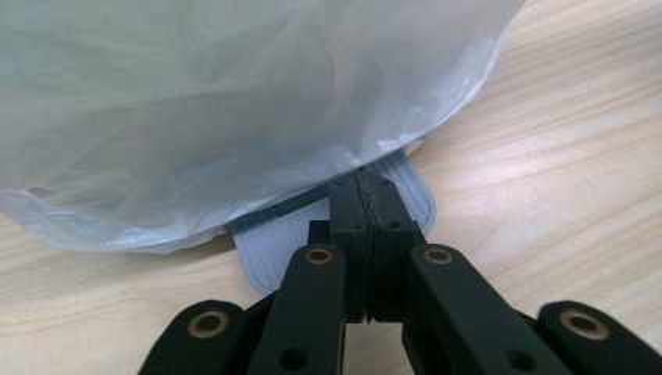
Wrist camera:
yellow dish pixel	Not visible.
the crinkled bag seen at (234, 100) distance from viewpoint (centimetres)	7.1
